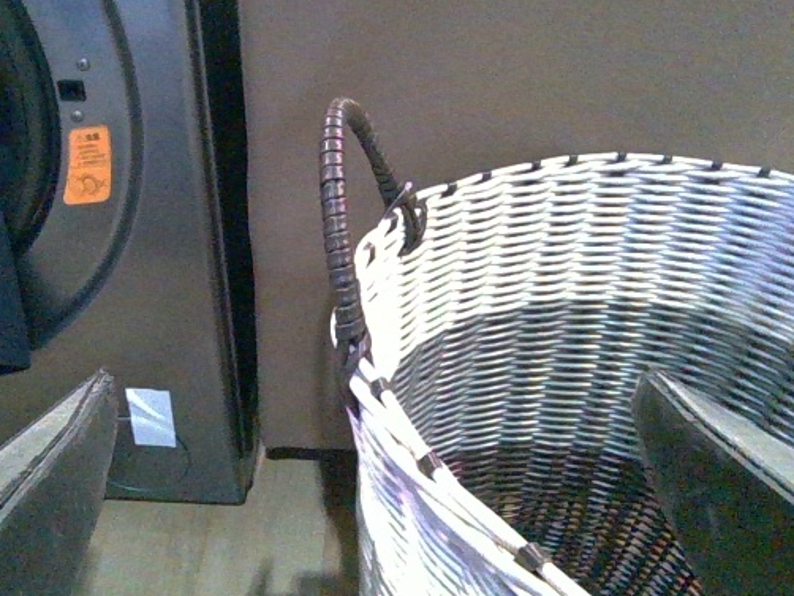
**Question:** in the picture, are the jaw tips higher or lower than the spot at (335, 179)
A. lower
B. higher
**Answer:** A.

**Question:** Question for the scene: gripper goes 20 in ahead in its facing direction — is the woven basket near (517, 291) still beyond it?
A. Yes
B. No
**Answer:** B.

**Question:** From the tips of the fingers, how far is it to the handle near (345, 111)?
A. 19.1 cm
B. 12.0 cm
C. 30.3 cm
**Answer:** A.

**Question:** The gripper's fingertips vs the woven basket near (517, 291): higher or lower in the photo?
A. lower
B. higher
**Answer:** A.

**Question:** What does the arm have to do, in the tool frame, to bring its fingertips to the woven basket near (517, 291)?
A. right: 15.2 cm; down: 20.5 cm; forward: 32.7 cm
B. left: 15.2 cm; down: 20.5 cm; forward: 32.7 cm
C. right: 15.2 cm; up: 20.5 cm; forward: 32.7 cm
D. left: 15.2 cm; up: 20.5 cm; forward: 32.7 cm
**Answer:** A.

